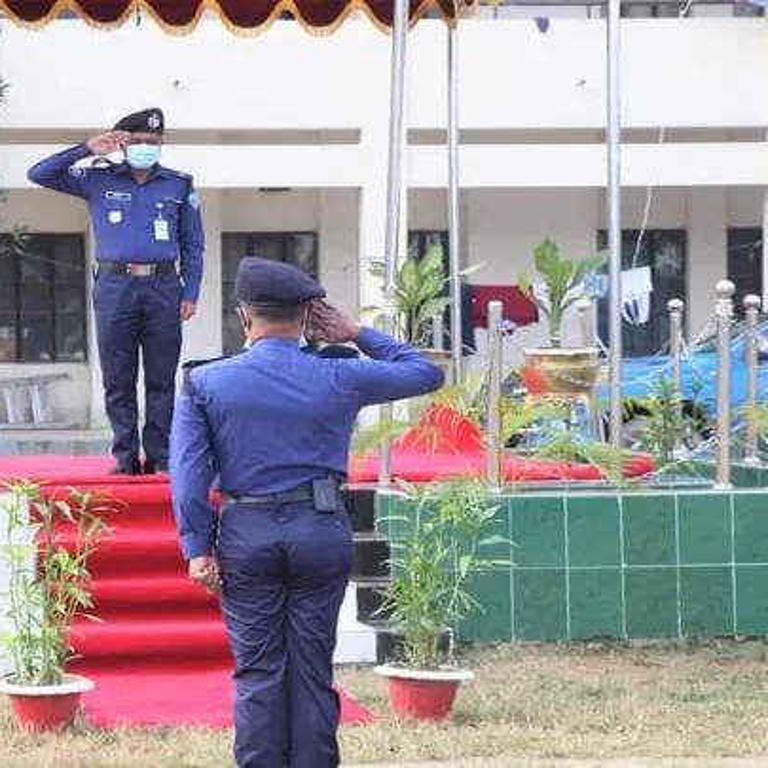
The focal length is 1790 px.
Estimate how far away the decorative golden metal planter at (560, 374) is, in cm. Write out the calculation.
Edges: (521, 372), (600, 371)
Actual span ~ 39.7 cm
Span in pixels = sqrt((600 - 521)**2 + (372 - 371)**2) = 79 px
Depth = focal length * actual span / span in pixels = 1790 * 39.7 / 79 = 899.5 cm
